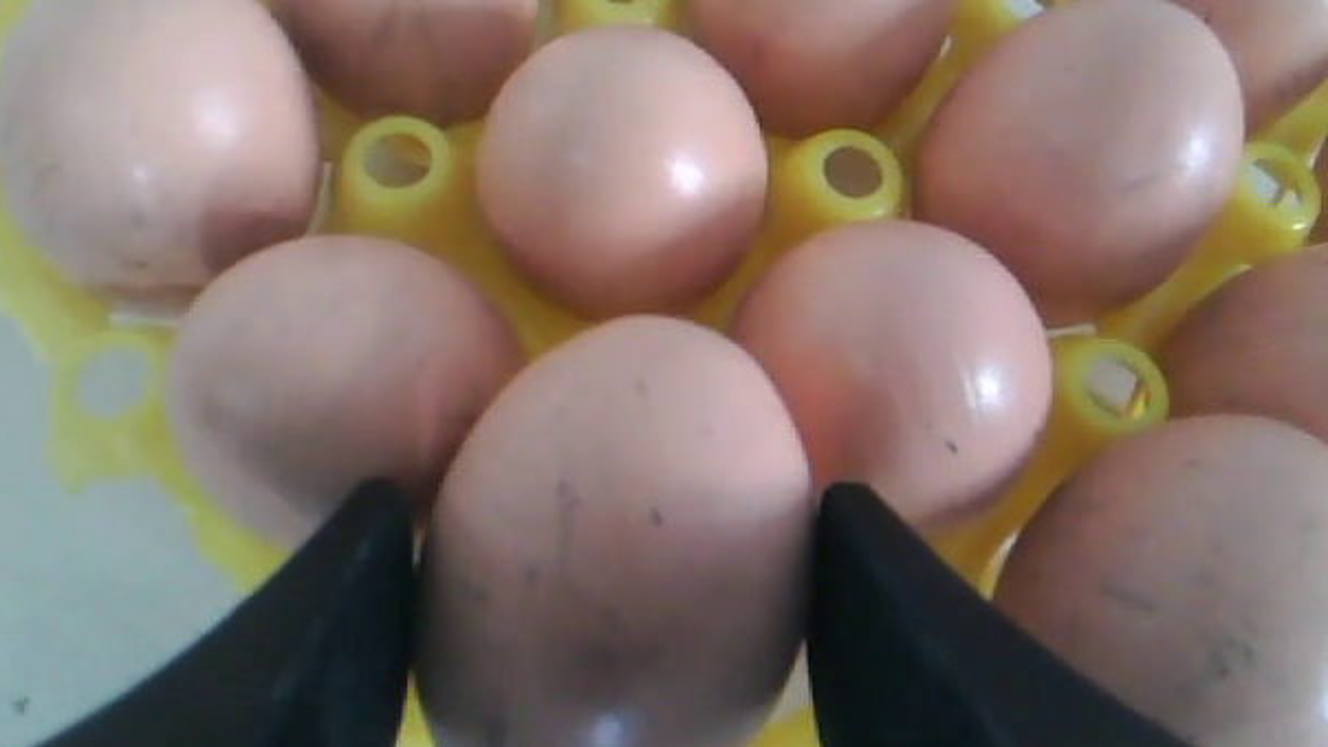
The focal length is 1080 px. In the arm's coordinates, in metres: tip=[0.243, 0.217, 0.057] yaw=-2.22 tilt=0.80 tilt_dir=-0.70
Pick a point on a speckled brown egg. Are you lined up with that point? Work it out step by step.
Speckled brown egg: at (615, 582)
Where the gripper would land if lowered vertically: (613, 559)
Gap right in the image ≈ -0.002 m
Gap up in the image ≈ -0.006 m
Image right, in the arm's axes = (cos(yaw), sin(yaw)) = (cos(-2.22), sin(-2.22)) = (-0.605, -0.797)
Image up, in the arm's axes = (-sin(yaw), cos(yaw)) = (0.797, -0.605)
Move = gap right × image right + gap up × image up = -0.002 × (-0.605, -0.797) + (-0.006) × (0.797, -0.605) = (-0.004, 0.005) m
New position = tip + move = (0.243, 0.217) + (-0.004, 0.005) = (0.239, 0.222) m
Length of the move = √((-0.004)² + 0.005²) = 0.006 m
Lined up (within 0.02 m)? 0.006 < 0.02, so yes
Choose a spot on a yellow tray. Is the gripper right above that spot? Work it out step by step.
Yellow tray: at (73, 384)
Where the gripper would land if lowered vertically: (613, 559)
Gap right in the image ≈ -0.073 m
Gap up in the image ≈ 0.026 m
Image right, in the arm's axes = (cos(yaw), sin(yaw)) = (cos(-2.22), sin(-2.22)) = (-0.605, -0.797)
Image up, in the arm's axes = (-sin(yaw), cos(yaw)) = (0.797, -0.605)
Move = gap right × image right + gap up × image up = -0.073 × (-0.605, -0.797) + 0.026 × (0.797, -0.605) = (0.065, 0.042) m
New position = tip + move = (0.243, 0.217) + (0.065, 0.042) = (0.308, 0.259) m
Length of the move = √(0.065² + 0.042²) = 0.077 m
Lined up (within 0.02 m)? 0.077 ≥ 0.02, so no
